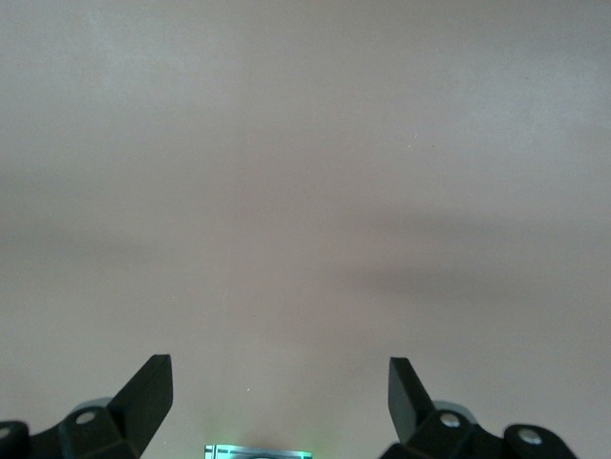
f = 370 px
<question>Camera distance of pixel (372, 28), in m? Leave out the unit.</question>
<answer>0.475</answer>
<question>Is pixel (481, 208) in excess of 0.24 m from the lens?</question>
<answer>yes</answer>
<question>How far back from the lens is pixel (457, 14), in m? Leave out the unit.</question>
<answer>0.472</answer>
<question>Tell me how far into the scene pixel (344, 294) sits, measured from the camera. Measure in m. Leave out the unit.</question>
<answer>0.574</answer>
